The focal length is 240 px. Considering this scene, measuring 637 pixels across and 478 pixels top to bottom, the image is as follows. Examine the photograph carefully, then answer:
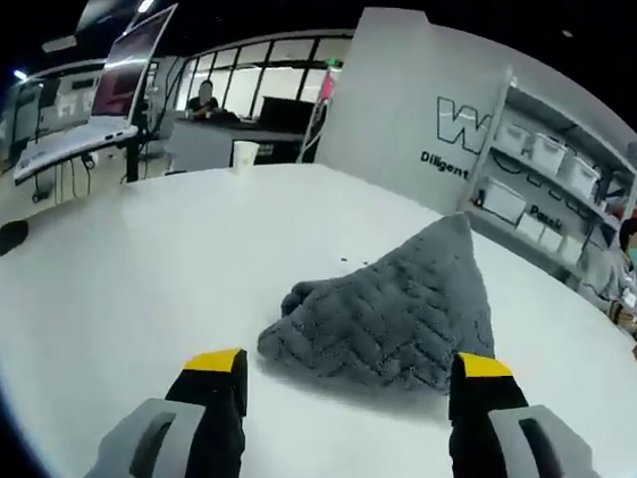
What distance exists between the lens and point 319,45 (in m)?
2.76

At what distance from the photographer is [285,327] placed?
168mm

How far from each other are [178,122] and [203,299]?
2.67 meters

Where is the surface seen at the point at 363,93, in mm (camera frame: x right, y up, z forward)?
(440, 1528, 2154)

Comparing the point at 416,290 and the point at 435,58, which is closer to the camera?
the point at 416,290

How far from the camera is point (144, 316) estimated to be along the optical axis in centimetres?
17.4

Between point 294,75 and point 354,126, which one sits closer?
point 354,126

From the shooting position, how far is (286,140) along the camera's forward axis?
2.38 meters

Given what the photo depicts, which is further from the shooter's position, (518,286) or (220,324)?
(518,286)

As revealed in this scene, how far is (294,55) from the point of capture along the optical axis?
3010 millimetres

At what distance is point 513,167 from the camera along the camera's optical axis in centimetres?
167.4

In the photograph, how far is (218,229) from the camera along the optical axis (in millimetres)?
343

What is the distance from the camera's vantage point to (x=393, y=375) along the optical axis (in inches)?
5.52

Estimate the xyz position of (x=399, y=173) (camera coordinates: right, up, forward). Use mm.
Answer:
(832, 696, 2350)

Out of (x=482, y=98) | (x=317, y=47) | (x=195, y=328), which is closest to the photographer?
(x=195, y=328)

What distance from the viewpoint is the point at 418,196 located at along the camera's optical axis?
2325 millimetres

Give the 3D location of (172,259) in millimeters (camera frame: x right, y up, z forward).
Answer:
(-181, -24, 256)

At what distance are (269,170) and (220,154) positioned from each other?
4.808 ft

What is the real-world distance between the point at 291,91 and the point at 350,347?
3915 millimetres

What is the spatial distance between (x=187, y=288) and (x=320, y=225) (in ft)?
0.89

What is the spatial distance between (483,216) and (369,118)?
4.835ft

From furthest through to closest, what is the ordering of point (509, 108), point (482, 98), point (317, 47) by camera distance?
point (317, 47) → point (482, 98) → point (509, 108)

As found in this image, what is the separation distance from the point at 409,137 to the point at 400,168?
1.131ft
